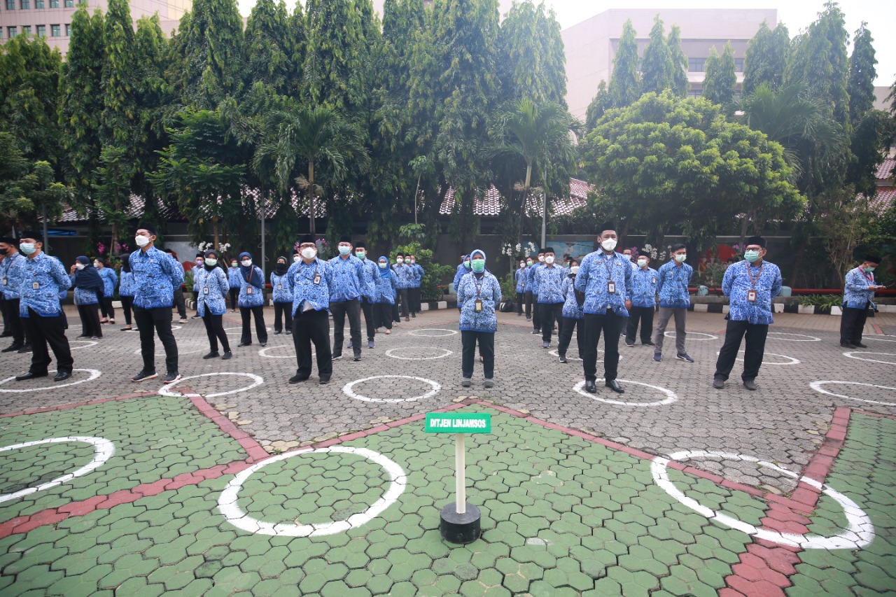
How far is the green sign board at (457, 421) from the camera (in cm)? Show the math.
Opposite edges: (425, 422), (491, 423)
True span ≈ 38.6 cm
Apparent span = √((491 - 425)² + (423 - 422)²) = 66 px
Focal length ≈ 460 px
Distance = focal length · true span / apparent span = 460 · 38.6 / 66 = 269.0 cm
